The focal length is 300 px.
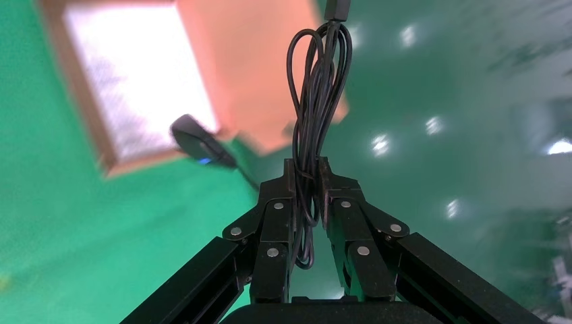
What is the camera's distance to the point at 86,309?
35.7cm

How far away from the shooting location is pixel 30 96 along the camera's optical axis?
0.354m

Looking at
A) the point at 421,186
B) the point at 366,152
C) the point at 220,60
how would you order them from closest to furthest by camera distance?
the point at 220,60, the point at 366,152, the point at 421,186

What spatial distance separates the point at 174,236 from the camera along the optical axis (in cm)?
42.5

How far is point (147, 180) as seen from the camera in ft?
1.358

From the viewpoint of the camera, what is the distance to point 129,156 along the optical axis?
0.403 metres

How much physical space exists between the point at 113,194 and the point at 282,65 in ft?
1.052

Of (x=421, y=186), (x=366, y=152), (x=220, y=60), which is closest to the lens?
(x=220, y=60)

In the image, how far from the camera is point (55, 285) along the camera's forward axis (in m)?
0.345

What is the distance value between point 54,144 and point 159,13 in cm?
24.1

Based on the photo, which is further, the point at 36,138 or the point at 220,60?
the point at 220,60

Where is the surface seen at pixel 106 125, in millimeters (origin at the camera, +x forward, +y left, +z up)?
(391, 243, 54)

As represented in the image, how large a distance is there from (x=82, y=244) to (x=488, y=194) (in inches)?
40.87

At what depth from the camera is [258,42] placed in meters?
0.474

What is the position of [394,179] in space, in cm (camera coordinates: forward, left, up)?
(68.8, -24.9, -3.4)

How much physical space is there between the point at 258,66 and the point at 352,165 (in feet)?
0.914

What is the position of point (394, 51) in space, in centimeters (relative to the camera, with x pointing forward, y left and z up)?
(70.2, -25.5, 27.3)

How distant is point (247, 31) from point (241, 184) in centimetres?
24.7

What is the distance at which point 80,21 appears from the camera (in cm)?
38.8

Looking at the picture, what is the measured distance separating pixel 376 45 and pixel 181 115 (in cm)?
47.0

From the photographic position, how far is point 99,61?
0.395 metres

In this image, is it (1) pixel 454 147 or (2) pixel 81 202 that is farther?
(1) pixel 454 147

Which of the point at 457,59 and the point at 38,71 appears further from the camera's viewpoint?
the point at 457,59
